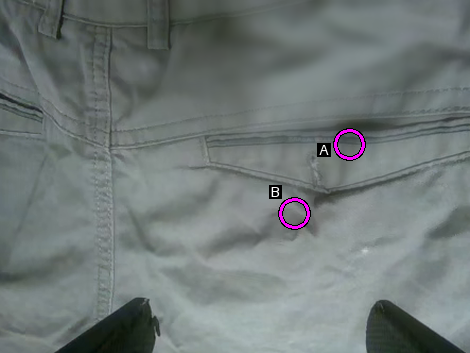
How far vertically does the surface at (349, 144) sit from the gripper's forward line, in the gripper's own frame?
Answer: 20mm up
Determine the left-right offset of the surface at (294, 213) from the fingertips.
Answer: 19mm right
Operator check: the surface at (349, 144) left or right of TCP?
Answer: Right
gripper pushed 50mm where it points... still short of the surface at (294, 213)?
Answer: Yes
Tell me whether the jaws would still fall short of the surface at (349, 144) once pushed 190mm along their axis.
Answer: No
